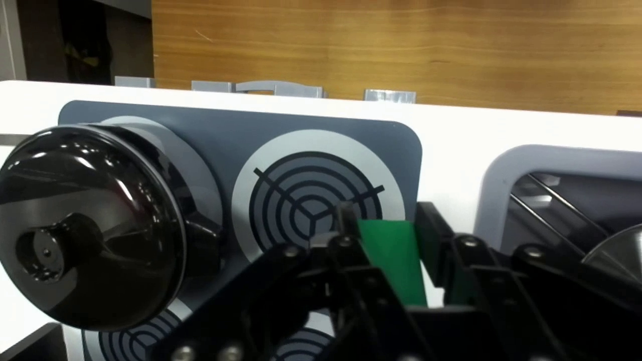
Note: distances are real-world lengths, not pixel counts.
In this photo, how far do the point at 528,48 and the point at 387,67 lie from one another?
0.25 m

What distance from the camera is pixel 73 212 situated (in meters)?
0.20

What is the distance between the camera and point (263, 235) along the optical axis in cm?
26.0

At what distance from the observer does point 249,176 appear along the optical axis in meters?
0.25

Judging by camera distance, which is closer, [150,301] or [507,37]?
[150,301]

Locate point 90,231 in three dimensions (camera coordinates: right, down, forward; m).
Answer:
(-0.124, 0.026, 0.197)

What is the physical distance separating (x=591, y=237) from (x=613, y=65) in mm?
524

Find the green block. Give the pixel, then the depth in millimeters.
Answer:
(393, 258), 161 millimeters

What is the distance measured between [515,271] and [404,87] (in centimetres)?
63.6

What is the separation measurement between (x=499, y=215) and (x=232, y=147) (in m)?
0.17

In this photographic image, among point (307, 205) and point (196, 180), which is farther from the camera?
point (307, 205)

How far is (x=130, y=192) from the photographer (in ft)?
0.63

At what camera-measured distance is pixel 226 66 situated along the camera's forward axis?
2.523 ft

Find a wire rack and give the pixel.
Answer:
(567, 208)

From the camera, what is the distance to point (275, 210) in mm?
253

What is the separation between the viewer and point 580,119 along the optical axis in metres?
0.20

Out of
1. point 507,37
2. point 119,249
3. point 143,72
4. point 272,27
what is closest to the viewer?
point 119,249

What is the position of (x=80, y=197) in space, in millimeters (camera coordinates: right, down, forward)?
(-128, 8, 196)

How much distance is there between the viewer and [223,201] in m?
0.26

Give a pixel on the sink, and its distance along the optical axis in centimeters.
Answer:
[491, 200], 22.1 centimeters

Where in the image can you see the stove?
[225, 135]
